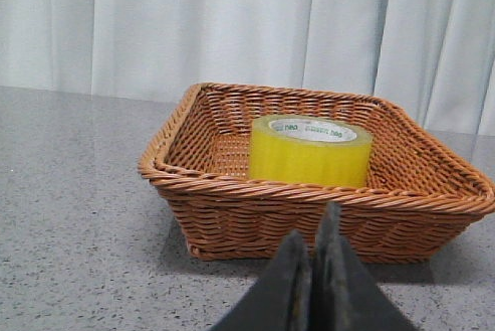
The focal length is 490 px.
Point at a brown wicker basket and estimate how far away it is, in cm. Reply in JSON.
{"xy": [419, 203], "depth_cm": 30.2}
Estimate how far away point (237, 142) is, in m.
0.567
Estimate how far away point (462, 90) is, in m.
0.813
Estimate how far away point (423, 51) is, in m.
0.778
